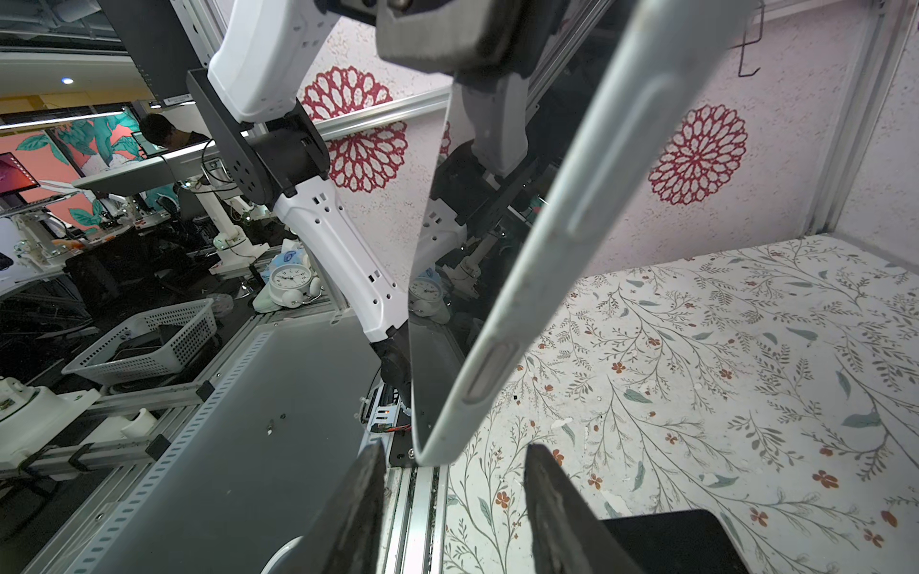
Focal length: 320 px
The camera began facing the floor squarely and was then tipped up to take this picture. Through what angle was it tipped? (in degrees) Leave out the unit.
59
